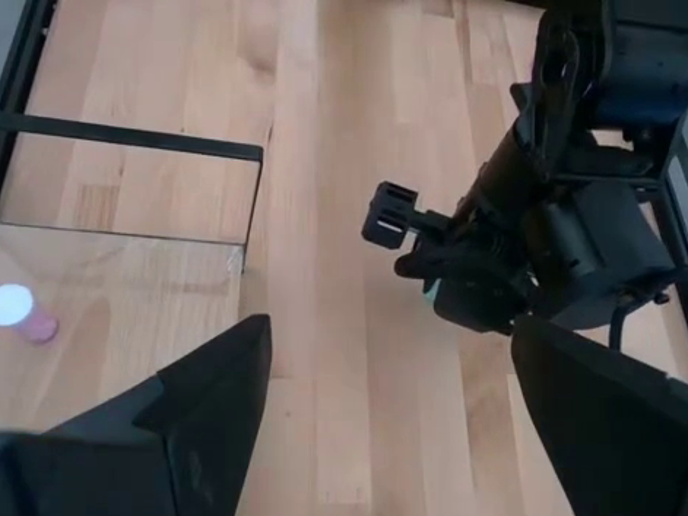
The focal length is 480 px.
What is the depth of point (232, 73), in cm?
52.3
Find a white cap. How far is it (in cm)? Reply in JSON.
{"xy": [9, 300], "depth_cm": 28.7}
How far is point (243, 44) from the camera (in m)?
0.542
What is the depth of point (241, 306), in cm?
43.0
